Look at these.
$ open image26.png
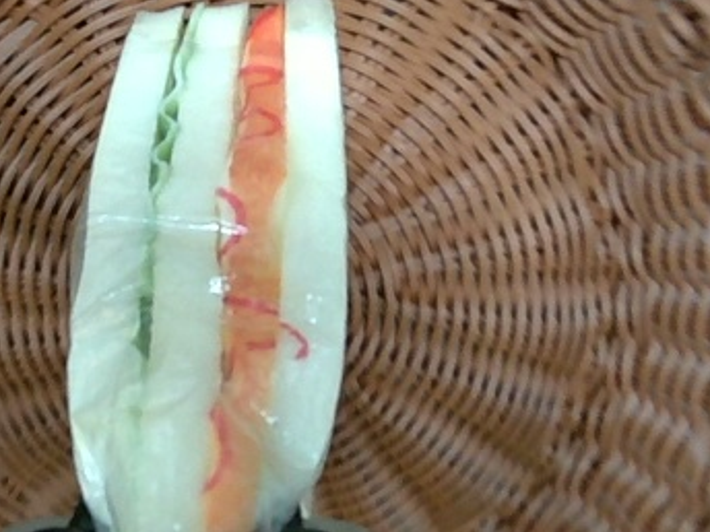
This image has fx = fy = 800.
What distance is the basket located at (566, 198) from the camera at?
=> 24.5 cm
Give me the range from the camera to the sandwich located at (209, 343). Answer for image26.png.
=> 14.4 cm
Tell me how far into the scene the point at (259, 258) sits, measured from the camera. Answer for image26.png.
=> 15.1 cm
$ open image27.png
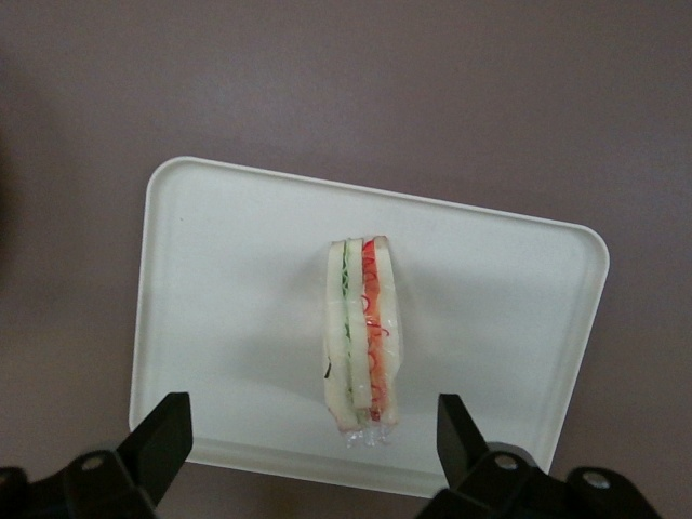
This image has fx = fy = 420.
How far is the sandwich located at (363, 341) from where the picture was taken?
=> 29.9 cm
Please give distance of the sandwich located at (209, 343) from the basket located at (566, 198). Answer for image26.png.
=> 13.8 cm
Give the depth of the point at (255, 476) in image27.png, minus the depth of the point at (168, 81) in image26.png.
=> 22.0 cm
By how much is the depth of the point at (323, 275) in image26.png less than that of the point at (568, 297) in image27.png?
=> 20.2 cm
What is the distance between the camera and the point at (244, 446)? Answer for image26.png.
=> 13.8 cm
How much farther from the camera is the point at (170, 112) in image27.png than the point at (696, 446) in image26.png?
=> 9.9 cm
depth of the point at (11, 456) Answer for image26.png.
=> 24.9 cm
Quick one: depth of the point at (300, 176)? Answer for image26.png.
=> 15.9 cm
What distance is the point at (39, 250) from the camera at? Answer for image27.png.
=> 34.9 cm
